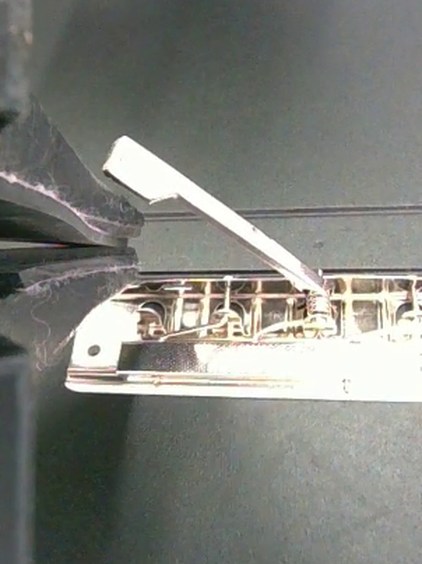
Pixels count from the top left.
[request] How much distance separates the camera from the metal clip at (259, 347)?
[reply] 15.9 cm, roughly.
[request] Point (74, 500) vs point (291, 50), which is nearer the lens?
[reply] point (74, 500)
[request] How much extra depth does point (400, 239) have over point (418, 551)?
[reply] Estimated 3.4 cm.
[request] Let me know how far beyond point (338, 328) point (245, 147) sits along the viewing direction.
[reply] Around 3.3 cm, I think.
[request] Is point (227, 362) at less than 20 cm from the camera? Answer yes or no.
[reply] yes
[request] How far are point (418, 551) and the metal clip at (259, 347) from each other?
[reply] About 5.9 cm apart.
